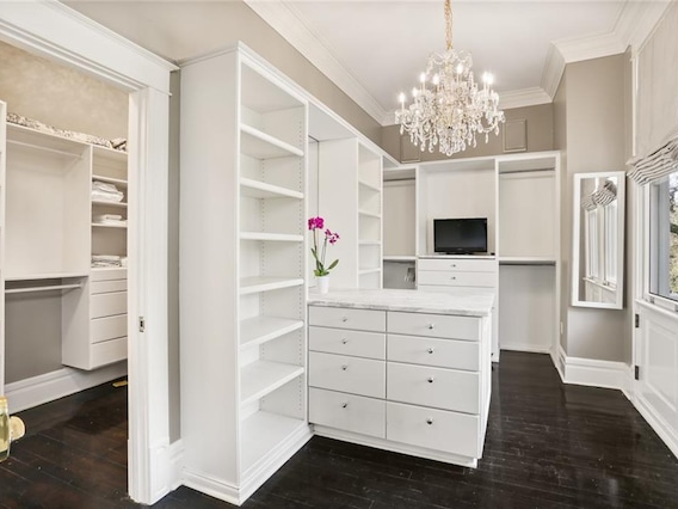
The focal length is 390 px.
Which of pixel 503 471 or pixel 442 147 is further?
pixel 442 147

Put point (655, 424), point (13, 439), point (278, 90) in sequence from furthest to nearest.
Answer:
1. point (655, 424)
2. point (278, 90)
3. point (13, 439)

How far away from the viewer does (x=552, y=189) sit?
4664 mm

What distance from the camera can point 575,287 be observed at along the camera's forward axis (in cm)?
376

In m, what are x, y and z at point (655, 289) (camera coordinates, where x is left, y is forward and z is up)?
(-2.39, 3.04, -0.27)

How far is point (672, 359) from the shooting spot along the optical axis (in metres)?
2.59

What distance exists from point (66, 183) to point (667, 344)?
471 cm

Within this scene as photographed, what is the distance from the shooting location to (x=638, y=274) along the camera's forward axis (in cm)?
327

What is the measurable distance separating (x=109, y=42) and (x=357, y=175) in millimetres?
2168

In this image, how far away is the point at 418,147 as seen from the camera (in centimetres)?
509

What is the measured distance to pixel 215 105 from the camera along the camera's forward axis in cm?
198

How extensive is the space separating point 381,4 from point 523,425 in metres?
3.26

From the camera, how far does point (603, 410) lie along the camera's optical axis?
123 inches

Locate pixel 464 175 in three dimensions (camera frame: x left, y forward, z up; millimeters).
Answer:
(-1567, 4962, 990)

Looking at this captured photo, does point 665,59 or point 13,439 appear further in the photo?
point 665,59

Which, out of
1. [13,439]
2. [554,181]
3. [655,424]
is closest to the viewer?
[13,439]

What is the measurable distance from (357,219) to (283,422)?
5.79 ft

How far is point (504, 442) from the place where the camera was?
2584 millimetres

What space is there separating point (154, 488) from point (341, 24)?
342 centimetres

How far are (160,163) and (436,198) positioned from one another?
3.82 metres

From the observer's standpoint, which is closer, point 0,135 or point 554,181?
point 0,135

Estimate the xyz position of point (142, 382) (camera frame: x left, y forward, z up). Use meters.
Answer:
(0.97, 1.92, -0.63)

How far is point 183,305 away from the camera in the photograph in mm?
2068
